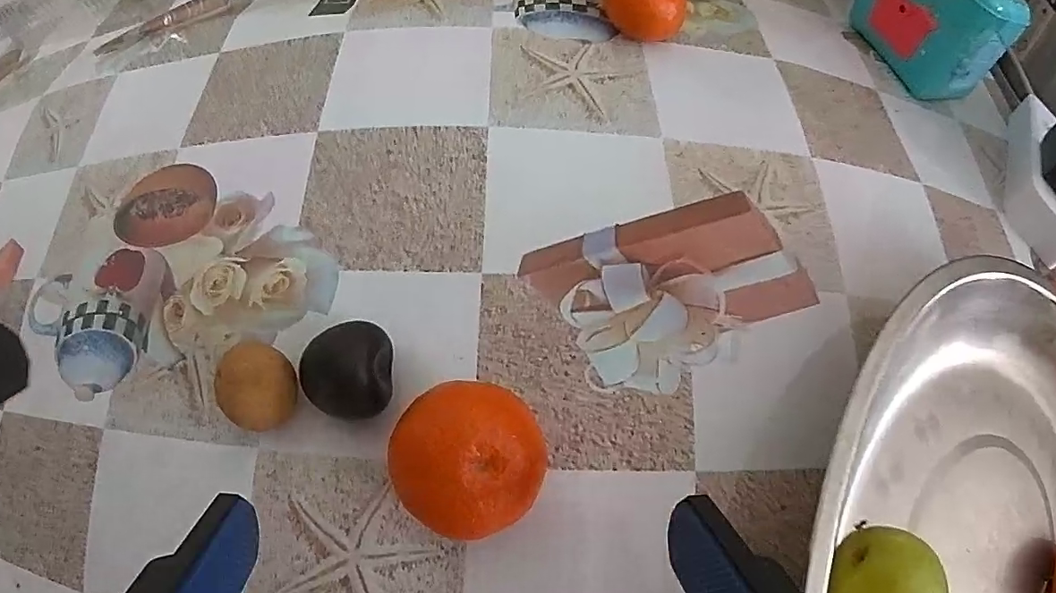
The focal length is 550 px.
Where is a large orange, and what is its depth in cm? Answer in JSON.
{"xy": [467, 458], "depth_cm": 12.4}
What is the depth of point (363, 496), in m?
0.153
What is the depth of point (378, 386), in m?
0.147
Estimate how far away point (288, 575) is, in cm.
14.6
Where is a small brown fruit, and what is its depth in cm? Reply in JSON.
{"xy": [254, 386], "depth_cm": 14.8}
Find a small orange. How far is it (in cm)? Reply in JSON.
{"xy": [643, 2], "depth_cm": 18.1}
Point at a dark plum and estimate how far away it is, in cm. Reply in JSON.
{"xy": [346, 368], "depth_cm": 14.6}
